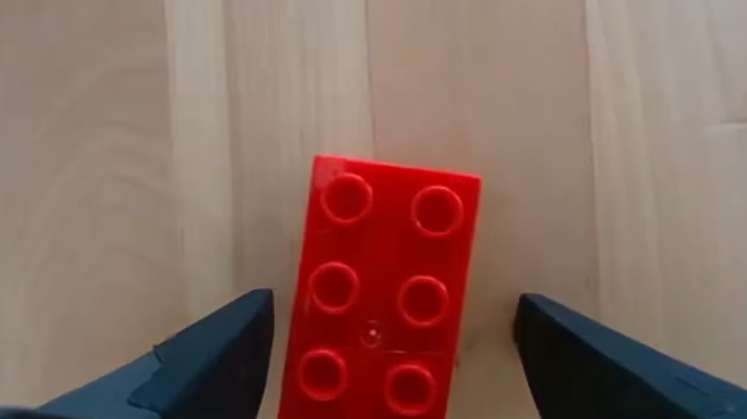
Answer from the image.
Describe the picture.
A red toy brick lies on a light wooden surface between two dark gripper fingers.
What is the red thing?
It is a toy building brick with round studs on top.
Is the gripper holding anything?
No, its fingers are open and do not appear to be gripping anything.
